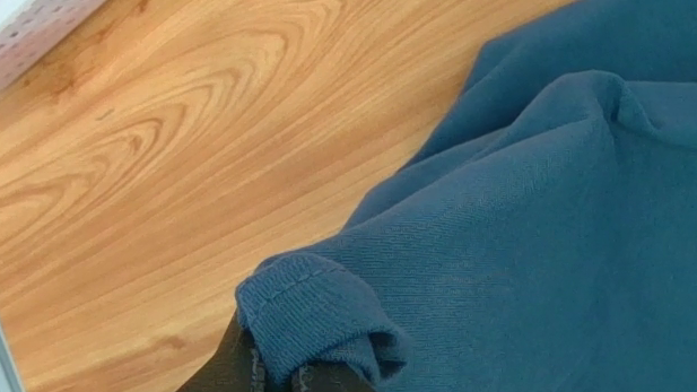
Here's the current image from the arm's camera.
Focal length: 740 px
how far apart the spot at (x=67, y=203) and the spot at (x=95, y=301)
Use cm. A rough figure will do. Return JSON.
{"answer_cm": 6}
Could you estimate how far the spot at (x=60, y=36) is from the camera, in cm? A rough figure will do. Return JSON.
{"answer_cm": 41}
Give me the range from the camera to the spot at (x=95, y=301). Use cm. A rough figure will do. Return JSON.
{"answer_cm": 42}
